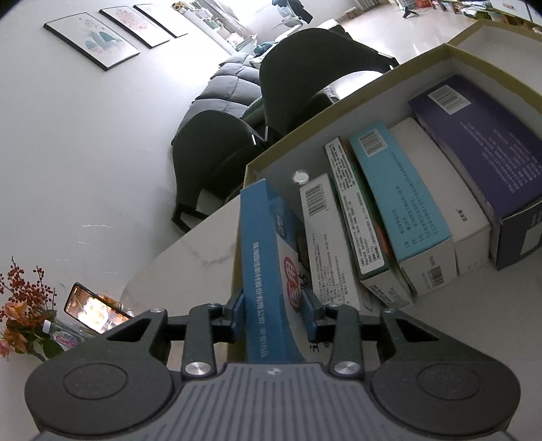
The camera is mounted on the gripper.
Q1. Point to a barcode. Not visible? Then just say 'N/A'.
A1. (x=316, y=199)

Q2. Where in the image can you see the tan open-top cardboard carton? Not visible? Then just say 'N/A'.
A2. (x=339, y=109)

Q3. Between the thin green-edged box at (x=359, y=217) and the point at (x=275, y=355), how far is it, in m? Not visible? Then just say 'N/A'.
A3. about 0.102 m

